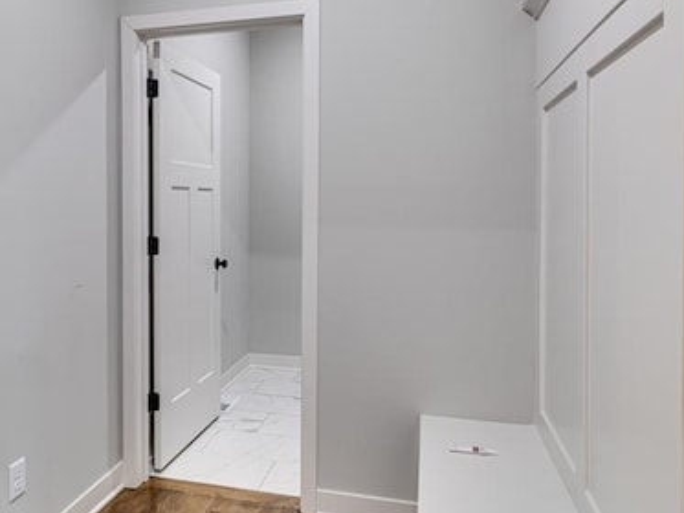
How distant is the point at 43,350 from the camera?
198cm

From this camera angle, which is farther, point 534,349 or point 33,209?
point 534,349

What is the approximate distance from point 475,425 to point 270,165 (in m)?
2.71

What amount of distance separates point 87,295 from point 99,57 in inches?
39.3

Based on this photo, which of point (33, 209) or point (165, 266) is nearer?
point (33, 209)

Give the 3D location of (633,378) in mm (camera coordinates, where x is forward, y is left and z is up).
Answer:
(1260, -553, -231)

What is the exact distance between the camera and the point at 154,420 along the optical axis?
270 cm

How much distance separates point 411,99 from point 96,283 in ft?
4.83

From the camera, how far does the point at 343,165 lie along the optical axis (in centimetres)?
236

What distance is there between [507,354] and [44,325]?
1717 mm

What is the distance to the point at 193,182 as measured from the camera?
299 cm

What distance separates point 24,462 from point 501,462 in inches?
62.6

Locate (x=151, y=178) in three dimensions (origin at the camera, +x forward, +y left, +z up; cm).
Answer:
(259, 89, 36)

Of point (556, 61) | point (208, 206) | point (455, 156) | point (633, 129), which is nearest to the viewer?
point (633, 129)

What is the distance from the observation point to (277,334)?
4.54 meters

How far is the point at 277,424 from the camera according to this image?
11.2ft

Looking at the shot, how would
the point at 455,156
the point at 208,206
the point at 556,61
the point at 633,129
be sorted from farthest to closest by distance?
1. the point at 208,206
2. the point at 455,156
3. the point at 556,61
4. the point at 633,129

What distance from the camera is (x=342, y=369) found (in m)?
2.43

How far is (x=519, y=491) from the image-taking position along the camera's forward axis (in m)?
1.86

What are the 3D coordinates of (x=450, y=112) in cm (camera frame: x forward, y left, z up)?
(230, -40, 56)

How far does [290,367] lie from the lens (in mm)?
4527

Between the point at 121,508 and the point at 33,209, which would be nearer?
the point at 33,209

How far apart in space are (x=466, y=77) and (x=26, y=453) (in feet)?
6.89
